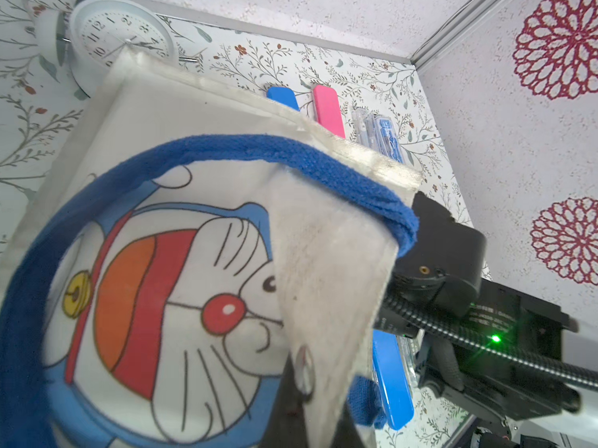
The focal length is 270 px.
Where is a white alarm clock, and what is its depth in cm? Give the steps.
Pixel: (107, 23)
Endpoints: (72, 75), (134, 2)
Span in the image = sqrt((134 - 72)^2 + (75 - 2)^2) = 96 px
Physical span: about 10.3 cm
Distance = focal length * physical span / span in the image = 270 * 10.3 / 96 = 29.0 cm
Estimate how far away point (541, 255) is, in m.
0.611
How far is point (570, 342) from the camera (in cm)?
16.8
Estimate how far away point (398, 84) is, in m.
0.633
